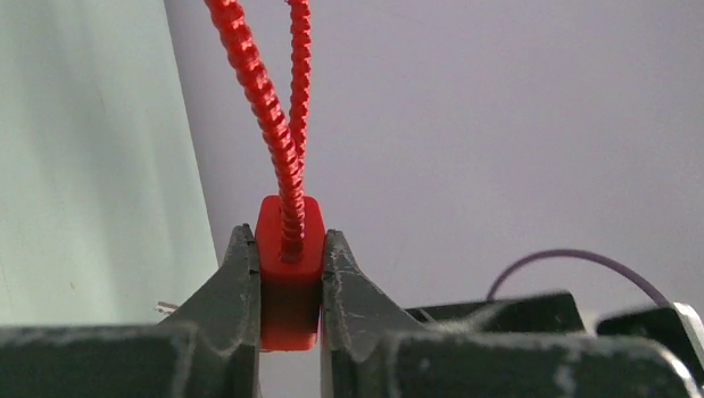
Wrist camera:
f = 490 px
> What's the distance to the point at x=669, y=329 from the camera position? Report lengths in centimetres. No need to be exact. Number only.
26
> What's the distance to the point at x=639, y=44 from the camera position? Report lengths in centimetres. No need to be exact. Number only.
77
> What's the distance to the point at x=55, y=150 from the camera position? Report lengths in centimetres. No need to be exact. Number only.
43
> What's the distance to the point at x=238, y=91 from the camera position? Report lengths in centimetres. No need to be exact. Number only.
81
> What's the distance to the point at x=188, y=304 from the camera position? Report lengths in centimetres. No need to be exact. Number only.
9
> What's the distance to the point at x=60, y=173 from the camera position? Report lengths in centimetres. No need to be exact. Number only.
43
